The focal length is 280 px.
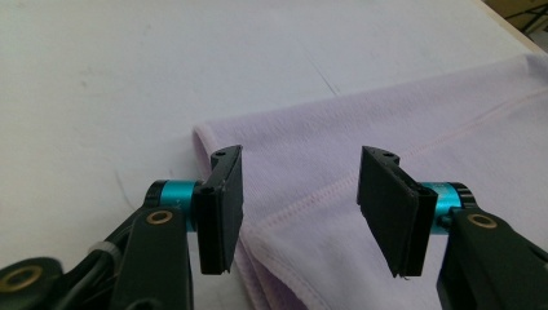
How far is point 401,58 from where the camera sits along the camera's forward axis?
0.253 m

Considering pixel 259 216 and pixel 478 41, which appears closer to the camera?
pixel 259 216

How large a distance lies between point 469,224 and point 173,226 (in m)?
0.068

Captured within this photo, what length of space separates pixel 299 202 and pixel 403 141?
10.2 cm

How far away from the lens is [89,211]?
117mm

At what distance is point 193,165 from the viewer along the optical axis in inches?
5.54

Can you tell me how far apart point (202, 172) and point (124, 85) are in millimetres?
70

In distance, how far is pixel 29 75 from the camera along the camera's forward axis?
14.4cm

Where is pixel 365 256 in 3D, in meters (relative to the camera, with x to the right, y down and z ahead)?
(0.040, 0.045, 0.124)

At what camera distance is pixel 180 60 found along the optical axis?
17.8 cm

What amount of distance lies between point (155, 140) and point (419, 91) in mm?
202

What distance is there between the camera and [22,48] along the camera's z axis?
152 mm

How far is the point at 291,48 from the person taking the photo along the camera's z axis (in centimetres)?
21.6

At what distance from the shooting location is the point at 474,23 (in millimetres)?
349

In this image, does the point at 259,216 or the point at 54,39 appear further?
the point at 54,39

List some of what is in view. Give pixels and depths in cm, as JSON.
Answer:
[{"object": "cloth", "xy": [336, 169], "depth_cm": 16.3}]

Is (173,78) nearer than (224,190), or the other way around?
(224,190)

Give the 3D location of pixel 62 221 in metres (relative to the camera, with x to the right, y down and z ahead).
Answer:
(-0.086, 0.027, 0.112)
